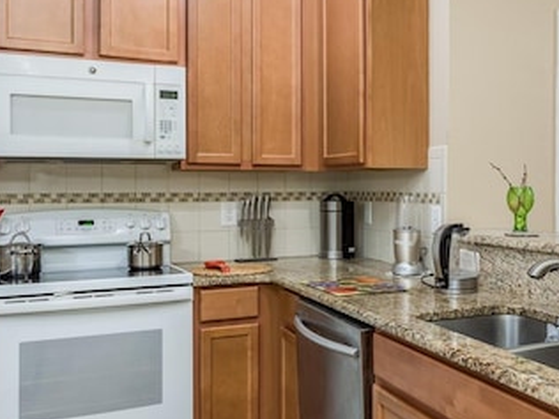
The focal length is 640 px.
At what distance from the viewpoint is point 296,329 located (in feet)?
8.27

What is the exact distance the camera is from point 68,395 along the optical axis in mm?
2537

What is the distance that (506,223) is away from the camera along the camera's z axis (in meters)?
2.73

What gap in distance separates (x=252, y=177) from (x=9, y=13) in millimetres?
1337

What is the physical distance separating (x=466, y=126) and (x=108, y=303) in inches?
62.1

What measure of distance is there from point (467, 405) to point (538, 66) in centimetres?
183

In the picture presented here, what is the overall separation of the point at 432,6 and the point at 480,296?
1.28 m

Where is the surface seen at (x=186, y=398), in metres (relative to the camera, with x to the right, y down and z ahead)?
(-0.36, 0.75, 2.69)

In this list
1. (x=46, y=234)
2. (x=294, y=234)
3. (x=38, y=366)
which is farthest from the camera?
(x=294, y=234)

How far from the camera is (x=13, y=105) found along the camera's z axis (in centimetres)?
271

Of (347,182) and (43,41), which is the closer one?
(43,41)

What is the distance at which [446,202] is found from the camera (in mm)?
2616

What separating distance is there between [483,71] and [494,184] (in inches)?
19.2

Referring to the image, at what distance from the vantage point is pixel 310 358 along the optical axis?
2363mm

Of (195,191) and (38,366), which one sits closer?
(38,366)

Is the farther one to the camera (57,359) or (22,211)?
(22,211)

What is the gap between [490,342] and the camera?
201 centimetres

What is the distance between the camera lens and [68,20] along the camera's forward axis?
2.79 metres

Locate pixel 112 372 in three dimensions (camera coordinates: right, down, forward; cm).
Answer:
(-62, 61, 259)

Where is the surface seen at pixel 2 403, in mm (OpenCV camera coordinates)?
(-962, 685, 2487)

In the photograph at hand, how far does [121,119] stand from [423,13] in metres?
1.37

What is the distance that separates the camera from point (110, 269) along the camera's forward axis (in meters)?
3.01

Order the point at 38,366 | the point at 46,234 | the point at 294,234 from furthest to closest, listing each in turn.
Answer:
the point at 294,234 → the point at 46,234 → the point at 38,366
